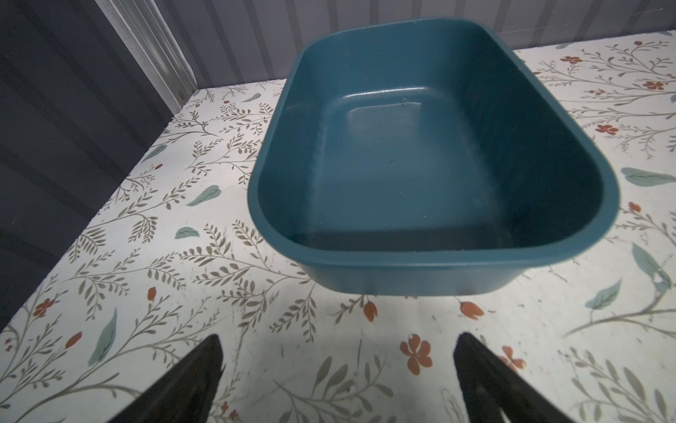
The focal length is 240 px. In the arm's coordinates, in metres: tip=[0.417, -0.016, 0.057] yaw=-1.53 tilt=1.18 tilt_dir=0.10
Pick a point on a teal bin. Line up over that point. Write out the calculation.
Teal bin: at (430, 179)
Spot straight below the gripper: (348, 370)
Offset right in the image ≈ 0.073 m
Offset up in the image ≈ 0.117 m
Image right, in the arm's axes = (cos(yaw), sin(yaw)) = (cos(-1.53), sin(-1.53)) = (0.041, -0.999)
Image up, in the arm's axes = (-sin(yaw), cos(yaw)) = (0.999, 0.041)
Move = offset right × image right + offset up × image up = 0.073 × (0.041, -0.999) + 0.117 × (0.999, 0.041) = (0.120, -0.068) m
Target = tip + move = (0.417, -0.016) + (0.120, -0.068) = (0.537, -0.084) m
Distance to move = √(0.120² + (-0.068)²) = 0.138 m
Lined up to begin with (within 0.02 m)? 0.138 ≥ 0.02, so no
